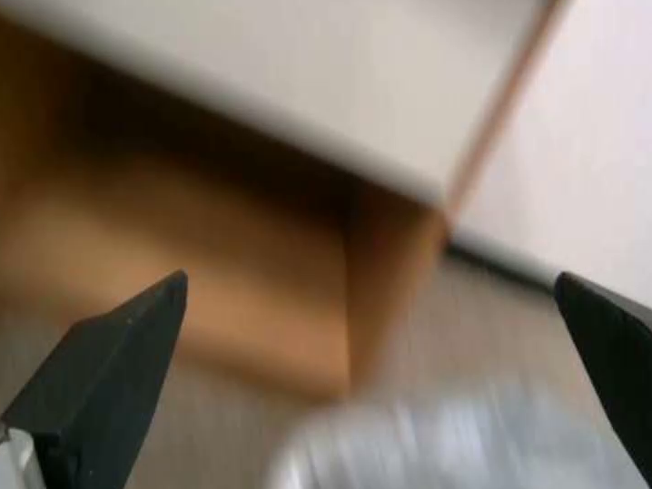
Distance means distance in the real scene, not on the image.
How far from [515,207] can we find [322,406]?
0.444 m

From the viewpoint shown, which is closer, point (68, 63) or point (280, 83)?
point (280, 83)

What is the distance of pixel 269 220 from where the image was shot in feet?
2.008

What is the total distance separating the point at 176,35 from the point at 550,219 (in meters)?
0.681

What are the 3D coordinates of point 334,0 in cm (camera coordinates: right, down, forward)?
(0.5, -11.3, 28.0)

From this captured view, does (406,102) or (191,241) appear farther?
(191,241)

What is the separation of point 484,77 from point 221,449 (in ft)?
1.206

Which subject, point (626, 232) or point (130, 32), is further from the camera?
point (626, 232)

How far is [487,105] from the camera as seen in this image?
314 mm

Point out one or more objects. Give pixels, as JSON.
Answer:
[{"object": "blurred bag", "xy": [457, 484]}]

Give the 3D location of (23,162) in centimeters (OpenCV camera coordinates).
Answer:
(-30.7, -6.2, 45.2)

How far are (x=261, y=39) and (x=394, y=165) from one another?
0.119m

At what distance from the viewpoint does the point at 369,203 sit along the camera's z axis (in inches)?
22.49

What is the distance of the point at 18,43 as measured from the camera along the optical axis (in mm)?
395

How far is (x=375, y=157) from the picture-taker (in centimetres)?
33.6

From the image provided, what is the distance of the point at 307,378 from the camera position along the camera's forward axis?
19.28 inches

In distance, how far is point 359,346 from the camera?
0.497 meters

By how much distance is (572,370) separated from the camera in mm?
824
